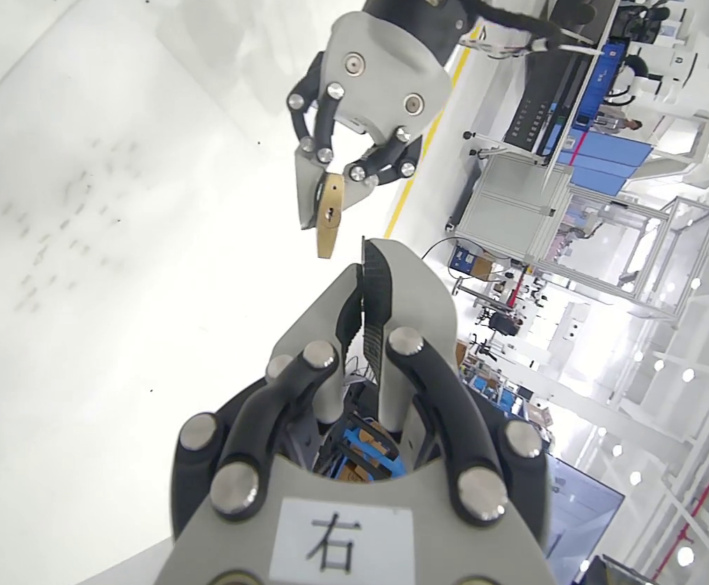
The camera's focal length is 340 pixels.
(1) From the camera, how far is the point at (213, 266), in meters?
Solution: 0.347m or so.
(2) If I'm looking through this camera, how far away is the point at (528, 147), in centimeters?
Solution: Roughly 280.8cm from the viewpoint.
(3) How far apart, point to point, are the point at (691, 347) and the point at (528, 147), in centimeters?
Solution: ~409.7cm
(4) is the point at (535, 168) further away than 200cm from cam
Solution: Yes
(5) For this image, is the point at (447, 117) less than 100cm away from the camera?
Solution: No
